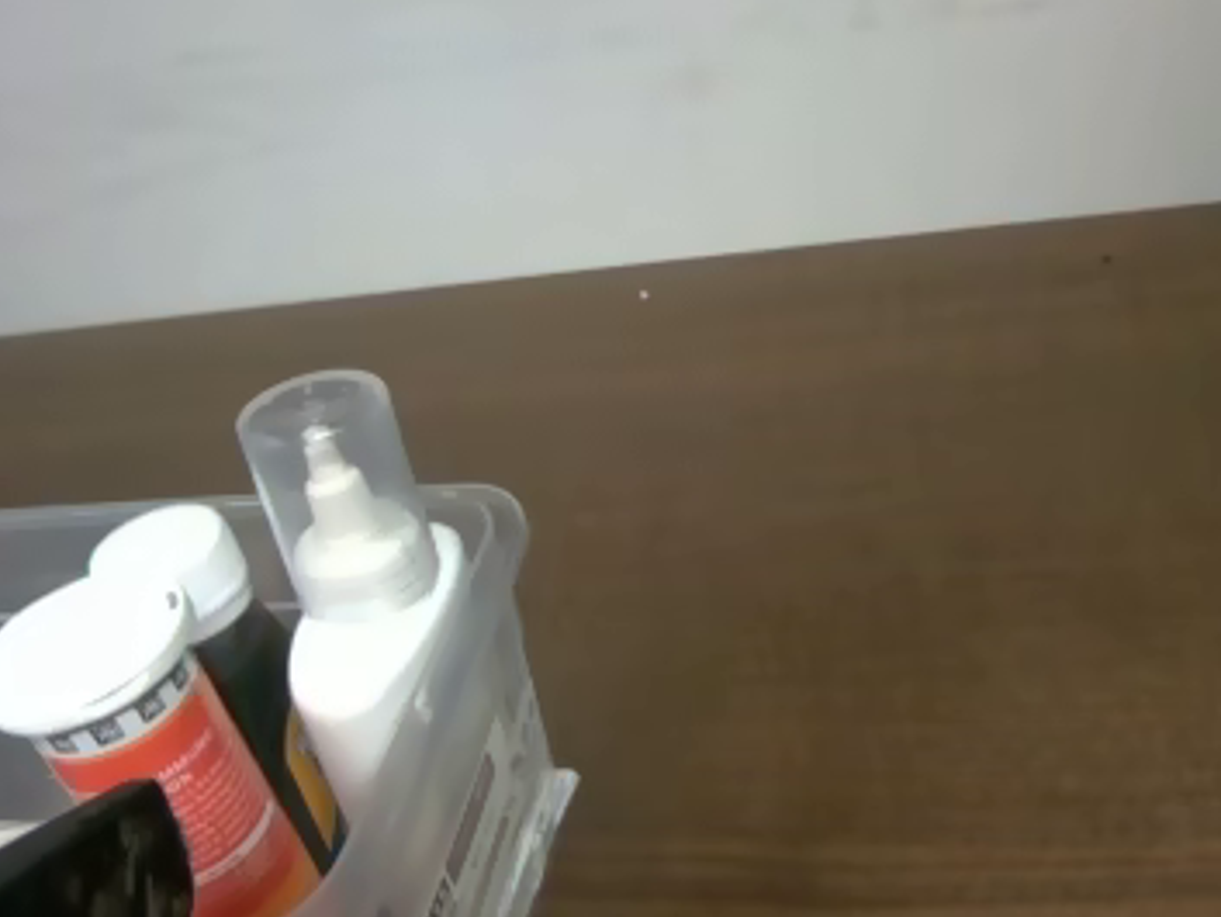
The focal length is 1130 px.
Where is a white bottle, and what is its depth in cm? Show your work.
Position in the image: (375, 565)
Edges: (303, 621), (438, 633)
Size in the image = sqrt((438 - 303)^2 + (633 - 621)^2) = 136 px
True size: about 2.7 cm
Depth = focal length * true size / size in the image = 1130 * 2.7 / 136 = 22.4 cm
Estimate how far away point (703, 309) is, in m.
0.567
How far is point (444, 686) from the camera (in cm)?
23.0
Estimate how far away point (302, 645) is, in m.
0.223
